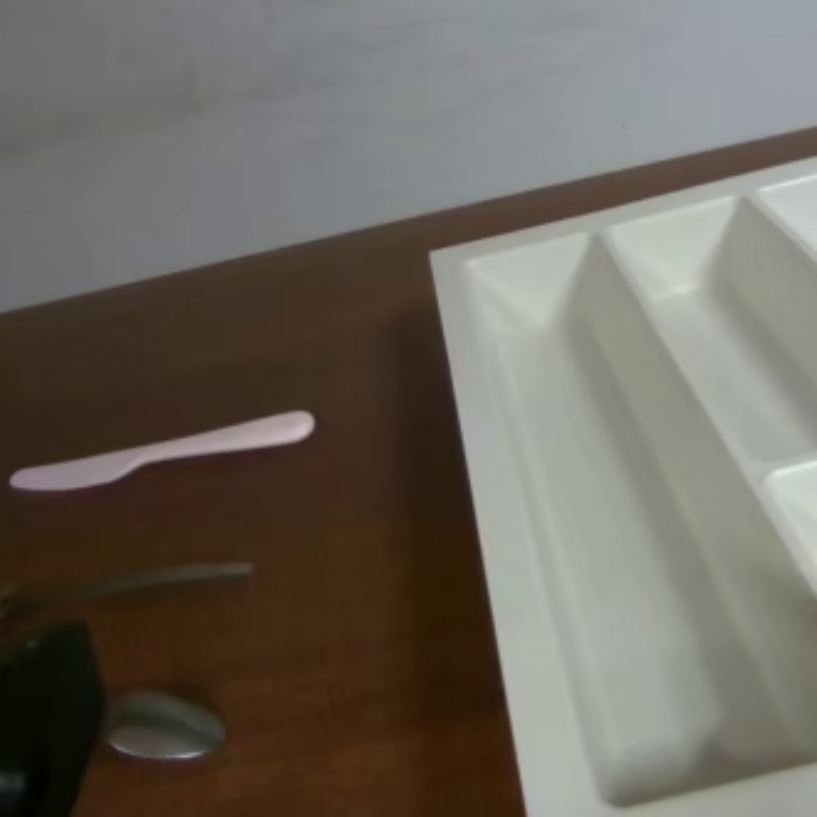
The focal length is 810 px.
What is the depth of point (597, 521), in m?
0.331
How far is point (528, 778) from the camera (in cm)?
19.7
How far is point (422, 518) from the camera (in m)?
0.348
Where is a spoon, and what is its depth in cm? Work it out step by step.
Position in the image: (162, 729)
Edge pixels: (164, 694), (164, 758)
Apparent span = 758 − 694 = 64 px
True span ≈ 2.2 cm
Distance = focal length × true span / apparent span = 810 × 2.2 / 64 = 27.8 cm
